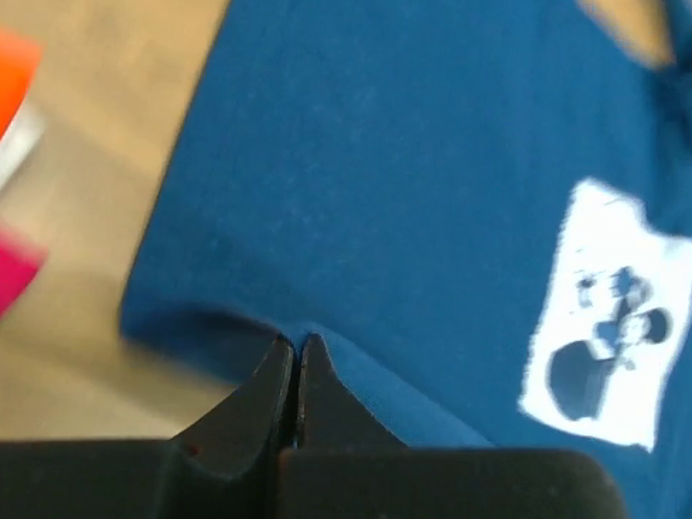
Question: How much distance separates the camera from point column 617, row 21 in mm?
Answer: 399 mm

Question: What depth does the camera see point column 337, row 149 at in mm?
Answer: 263 mm

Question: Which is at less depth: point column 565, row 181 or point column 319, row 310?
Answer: point column 319, row 310

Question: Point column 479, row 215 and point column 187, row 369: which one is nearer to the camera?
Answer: point column 187, row 369

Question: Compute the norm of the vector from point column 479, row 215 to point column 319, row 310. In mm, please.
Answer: 118 mm

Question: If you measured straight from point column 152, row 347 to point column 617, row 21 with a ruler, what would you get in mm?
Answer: 382 mm

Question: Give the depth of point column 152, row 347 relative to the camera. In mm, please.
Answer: 215 mm

